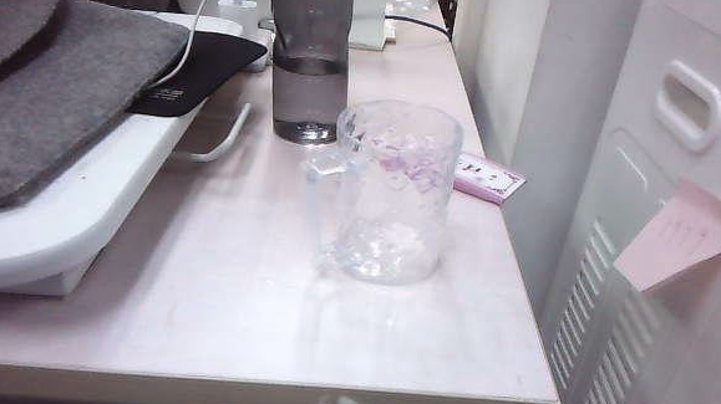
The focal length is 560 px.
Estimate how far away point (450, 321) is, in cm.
34.7
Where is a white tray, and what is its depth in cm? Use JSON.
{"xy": [112, 180], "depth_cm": 34.4}
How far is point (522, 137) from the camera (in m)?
0.553
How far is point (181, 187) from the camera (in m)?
0.457
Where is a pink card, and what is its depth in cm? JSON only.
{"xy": [490, 179], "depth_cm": 48.6}
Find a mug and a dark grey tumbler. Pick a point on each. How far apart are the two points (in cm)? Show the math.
Mug: pixel (395, 189), depth ≈ 34.5 cm
Dark grey tumbler: pixel (311, 27), depth ≈ 49.2 cm
Difference in the image plane ≈ 16.1 cm
Depth difference = 49.2 − 34.5 = 14.7 cm
Straight-line distance = √(difference in the image plane² + depth difference²) = √(16.1² + 14.7²) = 21.8 cm
